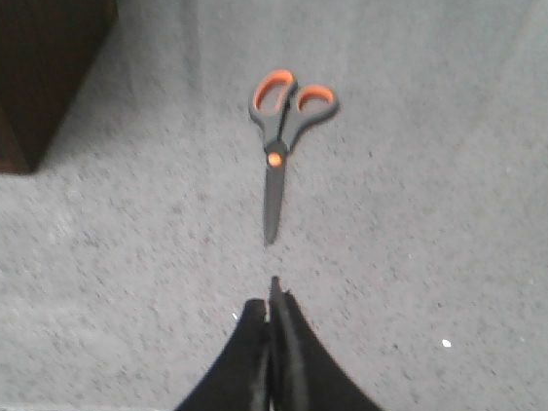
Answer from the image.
If you measured straight from point <495, 364> to point <522, 149> with a ruler, what would you get? Reply in plain English.

Roughly 20.9 cm in a straight line.

What's the distance to point <522, 149> from the camera position? Reply in plain English.

42.1 cm.

How far off is point <495, 364> from whoever took this picture? Reply in plain English.

I'd say 29.2 cm.

In this picture, how far from the camera is point <224, 391>? Reply in plain English.

About 7.5 cm.

what's the real distance point <456, 272> to point <224, 391>
Reply in plain English.

The distance is about 29.1 cm.

